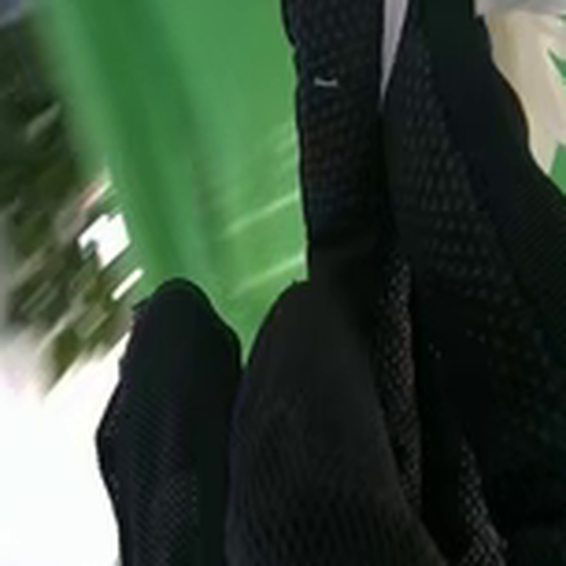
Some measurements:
depth reading for pixel [212, 149]: 1.23 m
pixel [90, 12] distance from pixel [257, 135]: 0.46 m
pixel [24, 290] observed depth: 2.64 m
